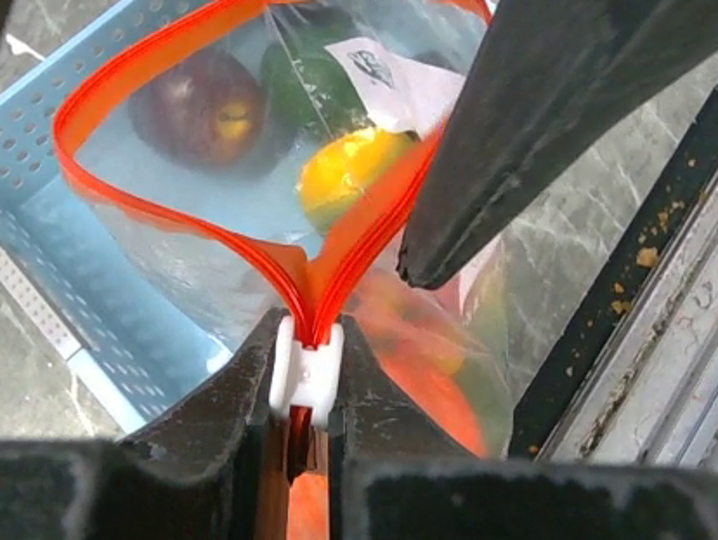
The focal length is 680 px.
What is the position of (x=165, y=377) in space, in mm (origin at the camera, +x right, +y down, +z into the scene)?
(-115, 63, 402)

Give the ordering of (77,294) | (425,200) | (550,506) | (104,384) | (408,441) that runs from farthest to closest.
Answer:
1. (77,294)
2. (104,384)
3. (425,200)
4. (408,441)
5. (550,506)

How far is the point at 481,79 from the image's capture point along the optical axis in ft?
0.354

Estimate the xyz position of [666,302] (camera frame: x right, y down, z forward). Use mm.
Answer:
(189, 20, 420)

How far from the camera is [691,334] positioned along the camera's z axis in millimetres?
414

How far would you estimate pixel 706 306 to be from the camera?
41.9 centimetres

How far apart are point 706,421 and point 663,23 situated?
385mm

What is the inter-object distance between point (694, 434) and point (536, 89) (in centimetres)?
37.4

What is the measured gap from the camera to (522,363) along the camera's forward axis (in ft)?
1.339

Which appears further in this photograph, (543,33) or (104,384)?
(104,384)

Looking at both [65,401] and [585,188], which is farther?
[585,188]

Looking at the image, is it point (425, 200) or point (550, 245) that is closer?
point (425, 200)

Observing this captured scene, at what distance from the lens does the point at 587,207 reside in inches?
17.11

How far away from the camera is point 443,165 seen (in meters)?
0.110

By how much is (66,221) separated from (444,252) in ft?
1.263

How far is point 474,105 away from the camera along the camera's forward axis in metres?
0.106

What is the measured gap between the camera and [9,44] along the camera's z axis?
46.9 centimetres

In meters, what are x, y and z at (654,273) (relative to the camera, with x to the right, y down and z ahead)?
(0.189, 0.002, 0.437)

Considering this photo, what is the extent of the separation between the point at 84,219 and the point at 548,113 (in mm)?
400

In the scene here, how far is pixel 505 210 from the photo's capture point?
97 mm

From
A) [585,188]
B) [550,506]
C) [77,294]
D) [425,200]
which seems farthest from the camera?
[585,188]

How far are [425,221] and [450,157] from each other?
1.1cm

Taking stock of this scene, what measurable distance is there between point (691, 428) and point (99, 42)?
16.14 inches
